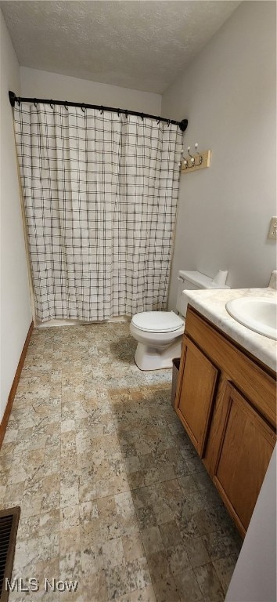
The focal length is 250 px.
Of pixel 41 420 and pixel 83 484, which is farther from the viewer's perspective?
pixel 41 420

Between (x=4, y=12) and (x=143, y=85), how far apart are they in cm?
116

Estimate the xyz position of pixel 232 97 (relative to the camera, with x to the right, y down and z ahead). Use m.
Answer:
(0.57, -1.24, 1.50)

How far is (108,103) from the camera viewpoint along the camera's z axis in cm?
229

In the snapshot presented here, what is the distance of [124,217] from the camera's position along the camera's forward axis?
2273 millimetres

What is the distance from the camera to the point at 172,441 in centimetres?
133

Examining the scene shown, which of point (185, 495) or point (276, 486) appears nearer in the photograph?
point (276, 486)

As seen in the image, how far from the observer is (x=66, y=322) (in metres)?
2.55

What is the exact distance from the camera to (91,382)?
176 centimetres

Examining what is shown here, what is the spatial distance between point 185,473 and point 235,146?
1835 mm

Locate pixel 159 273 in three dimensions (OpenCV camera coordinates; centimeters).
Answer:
(22, -28, 257)

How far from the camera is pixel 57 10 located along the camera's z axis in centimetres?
144

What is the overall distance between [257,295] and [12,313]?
152 cm

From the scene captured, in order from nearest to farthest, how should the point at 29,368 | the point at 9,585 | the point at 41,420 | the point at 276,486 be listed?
the point at 276,486, the point at 9,585, the point at 41,420, the point at 29,368

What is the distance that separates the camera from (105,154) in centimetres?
204

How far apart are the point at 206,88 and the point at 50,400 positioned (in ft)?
7.81

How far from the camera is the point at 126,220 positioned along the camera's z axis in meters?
2.28

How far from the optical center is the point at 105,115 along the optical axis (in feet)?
6.38

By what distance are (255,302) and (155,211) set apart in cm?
159

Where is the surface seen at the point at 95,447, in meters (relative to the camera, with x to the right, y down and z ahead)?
(-0.22, 0.76, 1.28)

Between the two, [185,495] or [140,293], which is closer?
[185,495]

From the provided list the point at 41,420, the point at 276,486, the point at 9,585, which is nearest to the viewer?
the point at 276,486

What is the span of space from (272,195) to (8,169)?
5.40 feet
